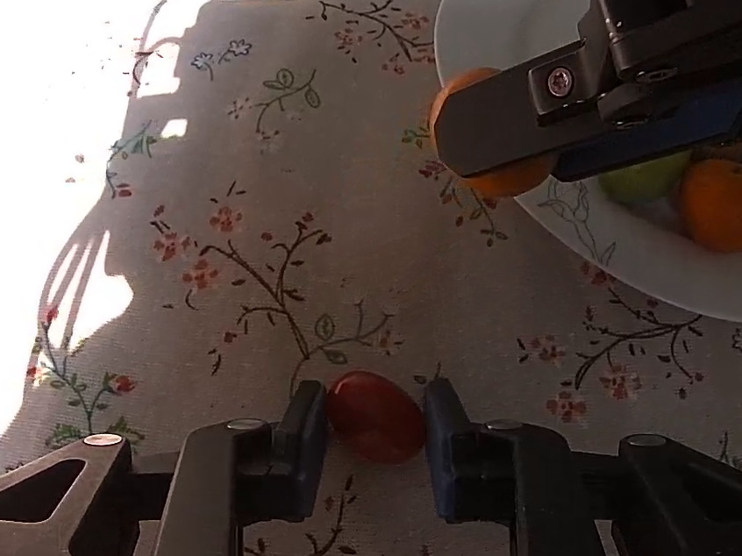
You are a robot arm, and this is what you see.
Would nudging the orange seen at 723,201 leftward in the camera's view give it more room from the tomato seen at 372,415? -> no
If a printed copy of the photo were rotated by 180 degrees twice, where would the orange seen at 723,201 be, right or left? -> right
